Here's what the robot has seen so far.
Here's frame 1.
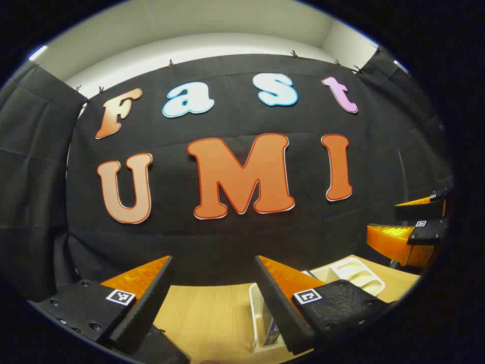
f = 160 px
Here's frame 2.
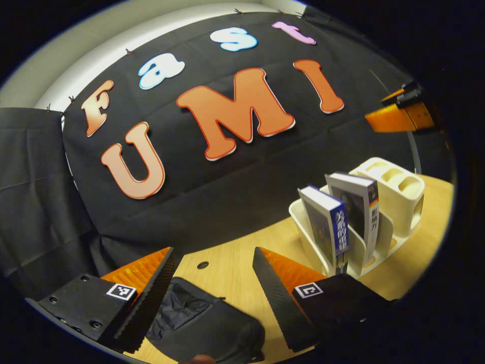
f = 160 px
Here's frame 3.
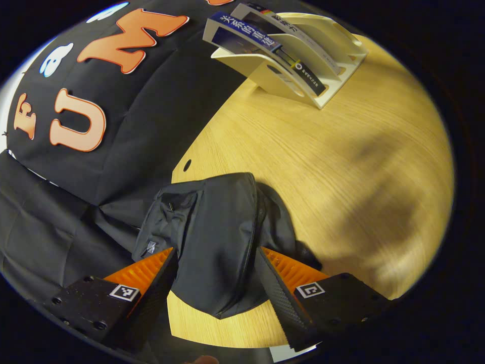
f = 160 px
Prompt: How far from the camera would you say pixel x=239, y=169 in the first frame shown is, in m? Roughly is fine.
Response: 0.59 m

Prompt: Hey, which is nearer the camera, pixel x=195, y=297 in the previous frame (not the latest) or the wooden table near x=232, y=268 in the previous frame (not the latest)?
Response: Pixel x=195, y=297 in the previous frame (not the latest)

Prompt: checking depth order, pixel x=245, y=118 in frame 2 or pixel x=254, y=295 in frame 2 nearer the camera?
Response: Pixel x=254, y=295 in frame 2

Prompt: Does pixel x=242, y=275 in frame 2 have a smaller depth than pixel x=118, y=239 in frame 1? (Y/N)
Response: Y

